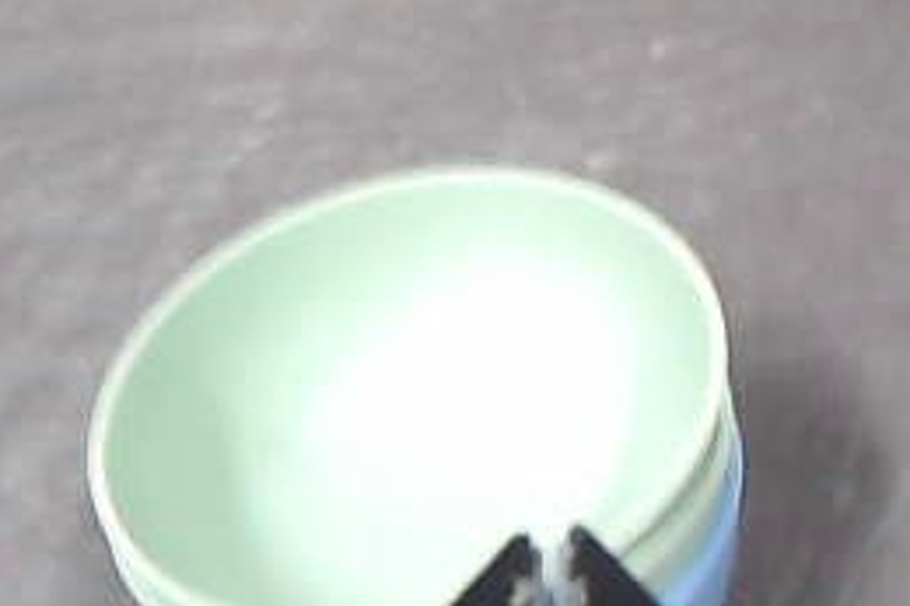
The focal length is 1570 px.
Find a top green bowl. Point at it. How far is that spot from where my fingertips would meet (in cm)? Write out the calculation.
Where the fingertips would meet: at (551, 572), depth ~ 13.4 cm
Top green bowl: at (414, 401), depth ~ 40.0 cm
Forward = object depth - fingertip depth = 40.0 - 13.4 = 26.6 cm
Right of the fingertips ~ -3.5 cm
Down from the fingertips ~ 0.8 cm
Distance = sqrt(forward**2 + right**2 + down**2) = sqrt(26.6**2 + (-3.5)**2 + 0.8**2) = 26.8 cm
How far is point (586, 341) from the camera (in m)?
0.376
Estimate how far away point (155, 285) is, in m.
0.557
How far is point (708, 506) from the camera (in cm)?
31.4
